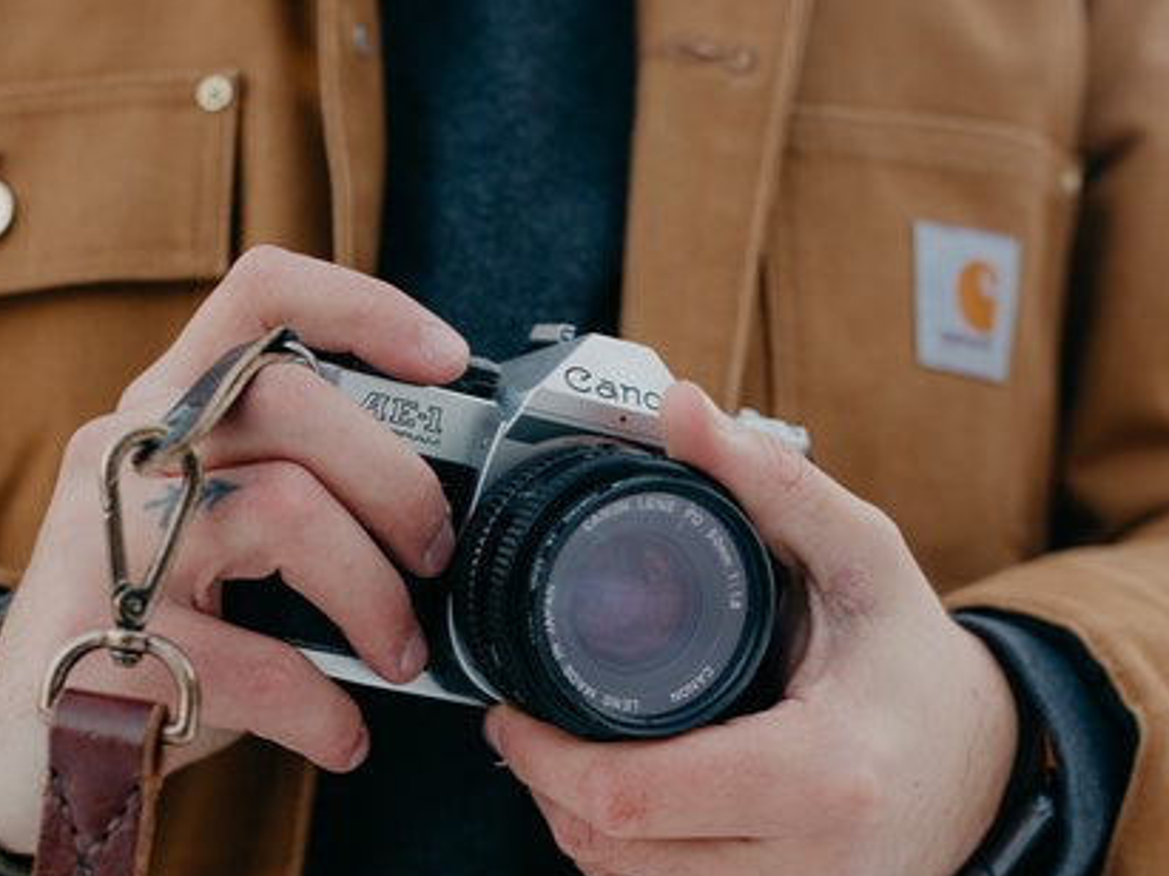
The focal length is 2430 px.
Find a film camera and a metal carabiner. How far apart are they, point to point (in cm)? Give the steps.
Film camera: at (567, 550), depth ≈ 52.9 cm
Metal carabiner: at (189, 470), depth ≈ 51.7 cm
Offset in the image plane ≈ 8.2 cm
Depth offset = 52.9 − 51.7 = 1.2 cm
Straight-line distance = √(offset in the image plane² + depth offset²) = √(8.2² + 1.2²) = 8.3 cm
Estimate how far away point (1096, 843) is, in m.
0.606
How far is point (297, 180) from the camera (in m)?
0.645
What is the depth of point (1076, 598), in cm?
62.2
